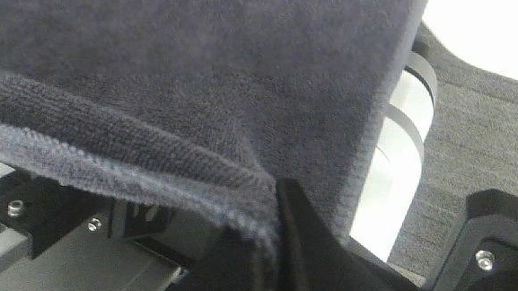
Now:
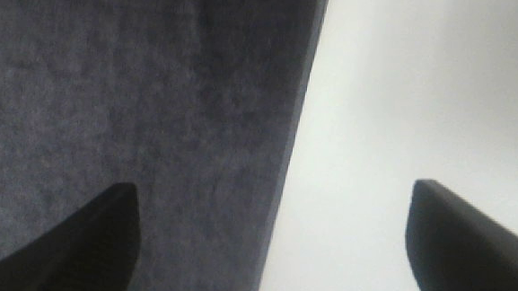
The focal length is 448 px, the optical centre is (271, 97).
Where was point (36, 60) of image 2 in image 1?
out of view
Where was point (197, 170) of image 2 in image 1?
out of view
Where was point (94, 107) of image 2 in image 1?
out of view
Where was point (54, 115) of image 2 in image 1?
out of view
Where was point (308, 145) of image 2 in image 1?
out of view
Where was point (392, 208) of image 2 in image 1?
out of view
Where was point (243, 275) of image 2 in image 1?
out of view
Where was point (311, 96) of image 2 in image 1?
out of view
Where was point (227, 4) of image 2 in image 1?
out of view
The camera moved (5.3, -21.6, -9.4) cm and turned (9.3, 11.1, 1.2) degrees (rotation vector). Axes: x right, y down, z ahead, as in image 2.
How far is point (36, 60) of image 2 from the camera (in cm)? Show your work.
Same point in image 1: out of view, so can't triangulate
Depth ≈ 33.9 cm
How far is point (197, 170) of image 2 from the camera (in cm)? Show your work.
Same point in image 1: out of view, so can't triangulate
Depth ≈ 33.2 cm
